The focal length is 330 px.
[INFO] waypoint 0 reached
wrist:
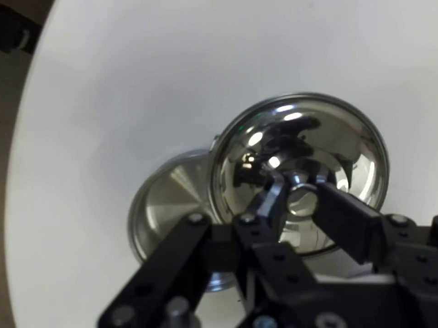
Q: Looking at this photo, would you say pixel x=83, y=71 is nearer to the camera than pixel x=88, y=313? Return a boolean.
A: true
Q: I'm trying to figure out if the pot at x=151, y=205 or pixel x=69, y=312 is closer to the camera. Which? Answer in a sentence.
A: Between the pot at x=151, y=205 and pixel x=69, y=312, the one more in the foreground is the pot at x=151, y=205.
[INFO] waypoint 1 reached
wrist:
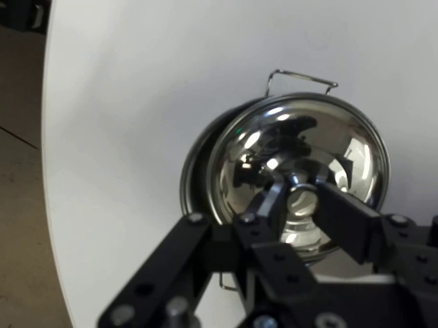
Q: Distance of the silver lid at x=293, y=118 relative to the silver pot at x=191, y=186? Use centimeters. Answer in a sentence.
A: From the silver pot at x=191, y=186 to the silver lid at x=293, y=118 it is 6.8 centimetres.
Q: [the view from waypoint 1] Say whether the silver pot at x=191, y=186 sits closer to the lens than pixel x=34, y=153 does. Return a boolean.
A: true
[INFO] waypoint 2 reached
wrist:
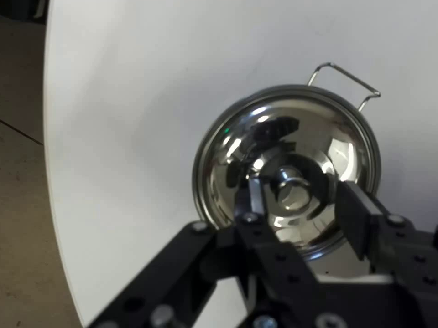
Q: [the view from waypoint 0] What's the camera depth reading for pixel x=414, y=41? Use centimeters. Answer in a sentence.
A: From the lens, pixel x=414, y=41 is about 24.0 centimetres away.
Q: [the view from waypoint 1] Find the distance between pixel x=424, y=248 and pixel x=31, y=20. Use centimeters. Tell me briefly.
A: Straight-line distance, pixel x=424, y=248 to pixel x=31, y=20: 24.5 centimetres.
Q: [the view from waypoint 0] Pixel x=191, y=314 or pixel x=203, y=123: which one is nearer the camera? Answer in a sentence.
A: For pixel x=191, y=314 versus pixel x=203, y=123, closer to the camera is pixel x=191, y=314.
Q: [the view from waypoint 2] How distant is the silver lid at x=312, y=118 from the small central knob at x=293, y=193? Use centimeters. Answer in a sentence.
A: The distance of the small central knob at x=293, y=193 from the silver lid at x=312, y=118 is about 4.1 centimetres.
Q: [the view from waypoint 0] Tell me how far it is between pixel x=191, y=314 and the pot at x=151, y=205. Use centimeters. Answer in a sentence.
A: In the real scene, pixel x=191, y=314 and the pot at x=151, y=205 are separated by 16.7 centimetres, point to point.
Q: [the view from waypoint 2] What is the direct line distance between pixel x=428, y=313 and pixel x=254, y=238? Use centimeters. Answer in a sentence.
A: Pixel x=428, y=313 and pixel x=254, y=238 sit about 5.5 centimetres from each other.
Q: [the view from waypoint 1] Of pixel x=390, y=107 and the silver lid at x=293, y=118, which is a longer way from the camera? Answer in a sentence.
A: Between pixel x=390, y=107 and the silver lid at x=293, y=118, the object deeper in the scene is pixel x=390, y=107.
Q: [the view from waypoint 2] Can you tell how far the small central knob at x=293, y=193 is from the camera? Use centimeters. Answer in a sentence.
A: The camera depth at the small central knob at x=293, y=193 is 17.6 centimetres.
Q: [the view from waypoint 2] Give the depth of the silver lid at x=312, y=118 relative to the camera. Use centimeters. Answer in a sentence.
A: Relative to the camera, the silver lid at x=312, y=118 sits at a depth of 17.2 centimetres.
